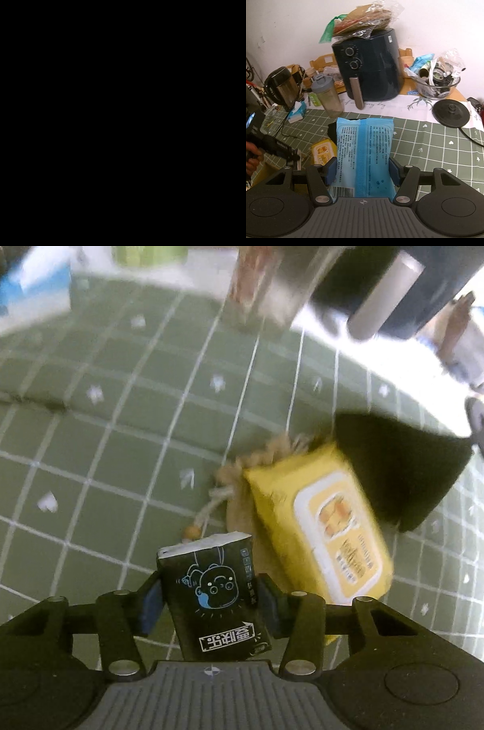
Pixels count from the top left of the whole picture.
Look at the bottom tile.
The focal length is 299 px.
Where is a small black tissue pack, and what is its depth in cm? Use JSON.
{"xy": [214, 597], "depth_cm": 12.6}
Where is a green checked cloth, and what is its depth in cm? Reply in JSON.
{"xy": [73, 467], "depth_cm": 21.1}
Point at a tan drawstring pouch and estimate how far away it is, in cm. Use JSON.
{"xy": [237, 507], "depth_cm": 22.0}
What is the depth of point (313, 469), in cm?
20.2
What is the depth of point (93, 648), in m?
0.186
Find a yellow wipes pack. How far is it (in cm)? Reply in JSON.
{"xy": [326, 524], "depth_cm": 19.4}
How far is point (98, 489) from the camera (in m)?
0.212
